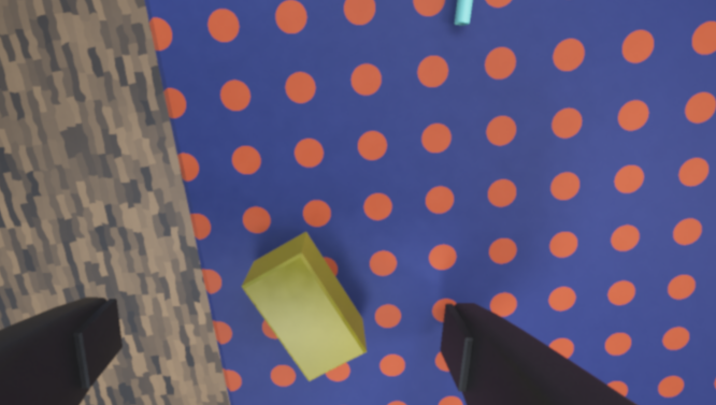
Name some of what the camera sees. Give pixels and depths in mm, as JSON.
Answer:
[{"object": "block", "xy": [305, 306], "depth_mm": 98}]

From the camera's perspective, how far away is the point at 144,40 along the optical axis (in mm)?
914

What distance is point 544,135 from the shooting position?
0.108m

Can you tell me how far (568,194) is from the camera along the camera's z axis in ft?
0.370

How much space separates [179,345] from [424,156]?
4.178 feet

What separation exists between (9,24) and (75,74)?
195mm

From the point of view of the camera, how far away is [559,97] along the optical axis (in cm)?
10.5

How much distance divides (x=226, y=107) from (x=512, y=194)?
8.4 cm

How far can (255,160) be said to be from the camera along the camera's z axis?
10.4 centimetres

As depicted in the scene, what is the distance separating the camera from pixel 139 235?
1.047m

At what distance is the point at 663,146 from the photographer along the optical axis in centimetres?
11.1

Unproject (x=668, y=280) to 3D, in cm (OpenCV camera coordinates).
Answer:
(9.3, 2.3, 12.2)

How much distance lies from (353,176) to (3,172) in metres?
1.314

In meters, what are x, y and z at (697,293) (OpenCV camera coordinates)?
(0.102, 0.027, 0.124)

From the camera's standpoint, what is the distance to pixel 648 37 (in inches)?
4.05
